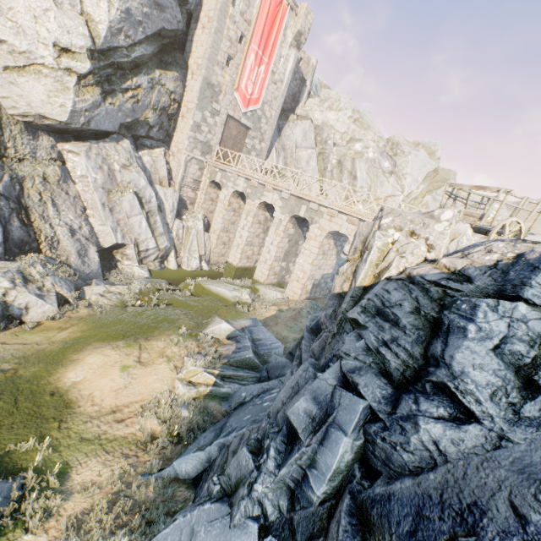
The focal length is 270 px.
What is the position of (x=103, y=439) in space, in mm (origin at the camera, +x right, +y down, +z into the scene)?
(-4385, 4452, 7105)

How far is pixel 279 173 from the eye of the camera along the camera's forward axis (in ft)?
97.1

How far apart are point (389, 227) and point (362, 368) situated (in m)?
3.79

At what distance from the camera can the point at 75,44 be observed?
1359 centimetres

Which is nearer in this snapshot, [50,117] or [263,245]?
[50,117]

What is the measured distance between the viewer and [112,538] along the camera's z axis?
16.5 ft

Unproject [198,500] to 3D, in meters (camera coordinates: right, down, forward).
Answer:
(-1.33, 4.24, 4.98)

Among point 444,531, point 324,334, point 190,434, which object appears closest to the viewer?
point 444,531

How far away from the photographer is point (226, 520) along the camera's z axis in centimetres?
426

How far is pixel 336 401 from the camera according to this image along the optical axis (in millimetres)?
4223

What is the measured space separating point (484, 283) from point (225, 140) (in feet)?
77.7

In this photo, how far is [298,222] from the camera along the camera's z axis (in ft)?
64.8

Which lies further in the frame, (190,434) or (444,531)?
(190,434)

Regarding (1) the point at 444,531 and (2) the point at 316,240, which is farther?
(2) the point at 316,240

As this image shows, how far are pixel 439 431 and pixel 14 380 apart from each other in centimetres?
1108

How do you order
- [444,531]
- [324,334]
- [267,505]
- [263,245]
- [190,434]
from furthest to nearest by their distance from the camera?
[263,245]
[190,434]
[324,334]
[267,505]
[444,531]

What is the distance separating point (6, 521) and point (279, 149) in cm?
3085

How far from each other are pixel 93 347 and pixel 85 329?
1498mm

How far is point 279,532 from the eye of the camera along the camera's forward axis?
3.86 m

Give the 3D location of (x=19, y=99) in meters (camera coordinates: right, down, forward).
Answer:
(-12.59, -8.57, 13.54)

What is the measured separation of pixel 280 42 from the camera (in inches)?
912

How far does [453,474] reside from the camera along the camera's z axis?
271 cm

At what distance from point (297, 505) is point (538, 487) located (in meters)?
2.98
